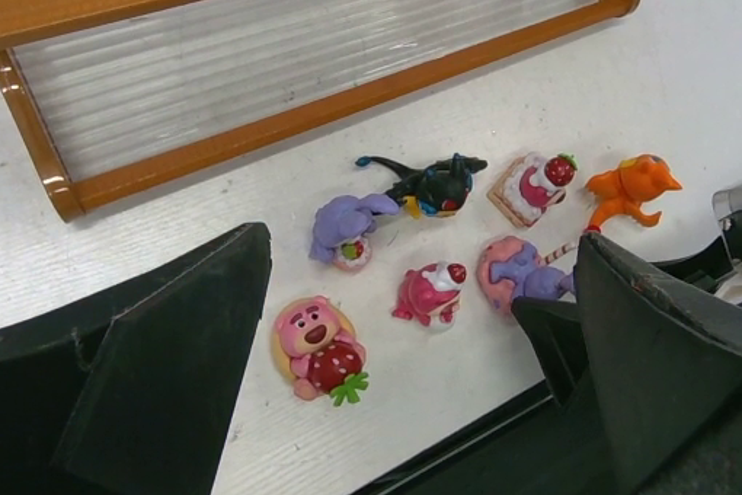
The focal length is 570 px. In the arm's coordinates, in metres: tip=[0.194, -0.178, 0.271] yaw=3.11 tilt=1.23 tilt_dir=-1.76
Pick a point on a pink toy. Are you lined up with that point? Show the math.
Pink toy: pixel (317, 351)
Spot straight below the gripper: (282, 307)
Gap right in the image ≈ 0.020 m
Gap up in the image ≈ -0.027 m
Image right, in the arm's axes = (cos(yaw), sin(yaw)) = (cos(3.11), sin(3.11)) = (-1.000, 0.032)
Image up, in the arm's axes = (-sin(yaw), cos(yaw)) = (-0.032, -1.000)
Move = gap right * image right + gap up * image up = 0.020 * (-1.000, 0.032) + (-0.027) * (-0.032, -1.000) = (-0.019, 0.028) m
Target = tip + move = (0.194, -0.178) + (-0.019, 0.028) = (0.175, -0.150) m
Distance to move = sqrt((-0.019)^2 + 0.028^2) = 0.034 m
Lined up (within 0.02 m)? 0.034 >= 0.02, so no
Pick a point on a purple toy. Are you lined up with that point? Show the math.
Purple toy: pixel (344, 226)
Spot straight below the gripper: (282, 307)
Gap right in the image ≈ 0.024 m
Gap up in the image ≈ 0.044 m
Image right, in the arm's axes = (cos(yaw), sin(yaw)) = (cos(3.11), sin(3.11)) = (-1.000, 0.032)
Image up, in the arm's axes = (-sin(yaw), cos(yaw)) = (-0.032, -1.000)
Move = gap right * image right + gap up * image up = 0.024 * (-1.000, 0.032) + 0.044 * (-0.032, -1.000) = (-0.025, -0.043) m
Target = tip + move = (0.194, -0.178) + (-0.025, -0.043) = (0.169, -0.221) m
Distance to move = sqrt((-0.025)^2 + (-0.043)^2) = 0.050 m
Lined up (within 0.02 m)? 0.050 >= 0.02, so no
